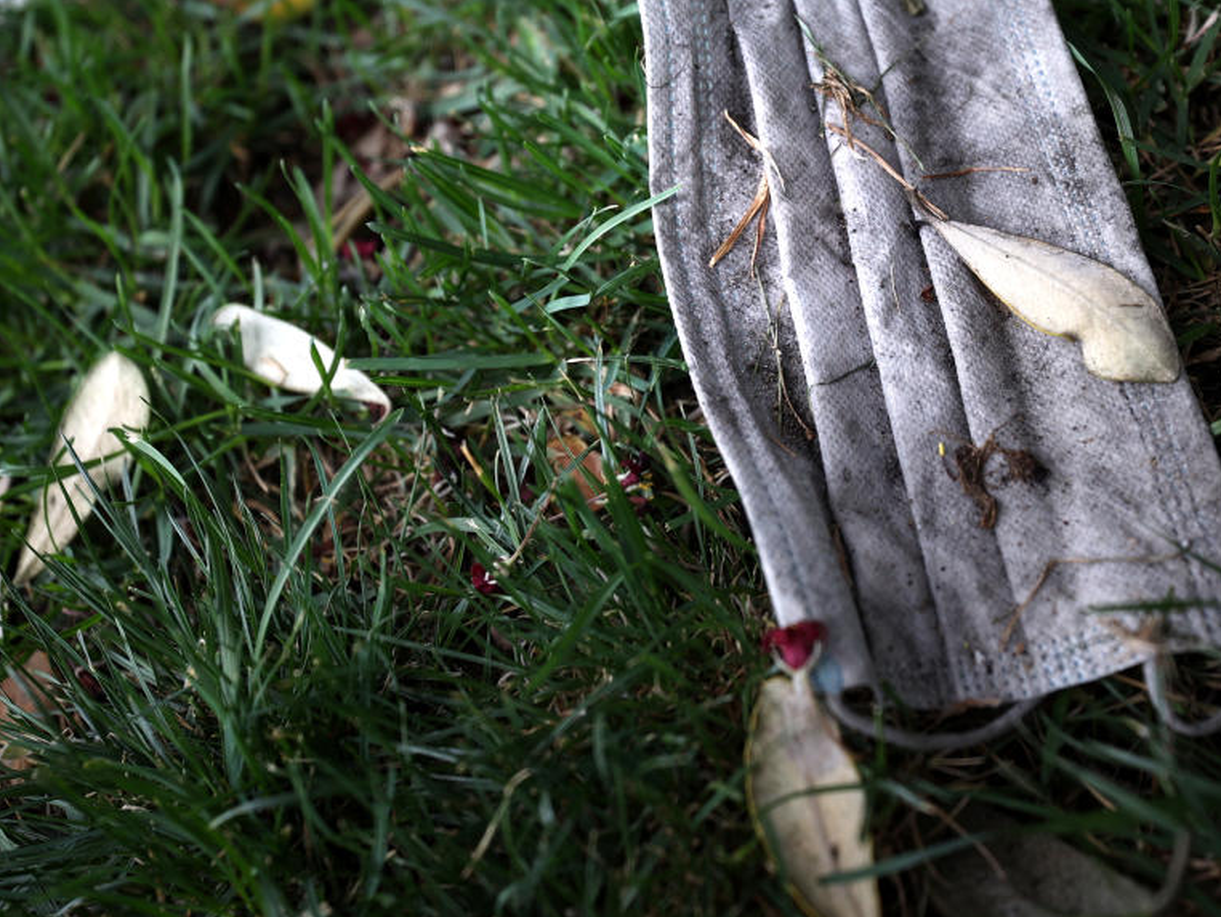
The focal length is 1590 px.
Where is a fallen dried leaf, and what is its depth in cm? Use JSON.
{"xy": [814, 815], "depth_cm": 27.7}
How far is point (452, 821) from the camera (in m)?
0.29
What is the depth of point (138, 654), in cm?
33.2
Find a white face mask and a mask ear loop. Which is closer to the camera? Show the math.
White face mask: pixel (904, 342), depth ≈ 31.5 cm
Mask ear loop: pixel (930, 736), depth ≈ 28.4 cm
Compare the depths: 28.4 < 31.5
Closer to the camera: mask ear loop
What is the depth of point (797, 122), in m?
0.34
